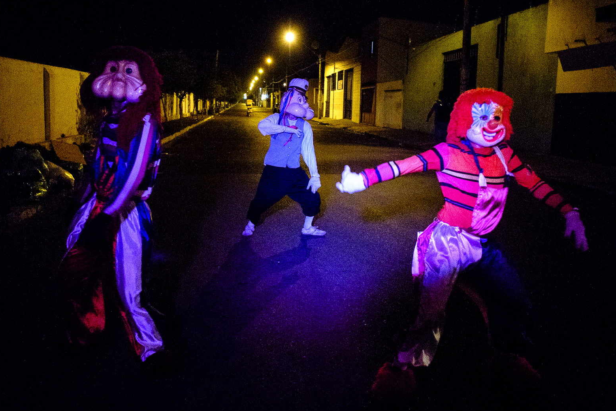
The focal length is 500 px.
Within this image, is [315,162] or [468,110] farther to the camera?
[315,162]

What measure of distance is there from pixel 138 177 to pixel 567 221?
8.31ft

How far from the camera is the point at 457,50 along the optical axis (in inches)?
943

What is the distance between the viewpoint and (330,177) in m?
11.5

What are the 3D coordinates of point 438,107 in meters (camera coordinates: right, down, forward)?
(3.85, -2.91, 14.95)

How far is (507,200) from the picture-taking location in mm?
9073

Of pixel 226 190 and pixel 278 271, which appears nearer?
pixel 278 271

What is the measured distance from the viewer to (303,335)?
3583 millimetres

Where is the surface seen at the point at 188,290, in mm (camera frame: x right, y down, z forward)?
(-1044, 738, 4349)

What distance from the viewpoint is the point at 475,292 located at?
3040mm

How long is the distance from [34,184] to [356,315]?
606cm

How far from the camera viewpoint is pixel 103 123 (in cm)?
283

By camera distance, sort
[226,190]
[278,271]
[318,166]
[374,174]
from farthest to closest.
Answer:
1. [318,166]
2. [226,190]
3. [278,271]
4. [374,174]

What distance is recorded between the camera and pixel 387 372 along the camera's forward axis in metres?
2.92

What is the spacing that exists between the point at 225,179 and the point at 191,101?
45.0 m

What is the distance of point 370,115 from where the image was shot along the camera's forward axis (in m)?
36.9

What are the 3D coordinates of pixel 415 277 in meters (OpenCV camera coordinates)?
(0.63, 0.42, 2.98)

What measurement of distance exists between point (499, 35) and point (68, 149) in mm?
16456

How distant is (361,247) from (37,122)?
10232 mm

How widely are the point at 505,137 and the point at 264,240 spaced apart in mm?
3656

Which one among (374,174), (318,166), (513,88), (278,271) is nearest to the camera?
(374,174)

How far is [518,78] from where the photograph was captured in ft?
60.6

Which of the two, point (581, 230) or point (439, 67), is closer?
point (581, 230)
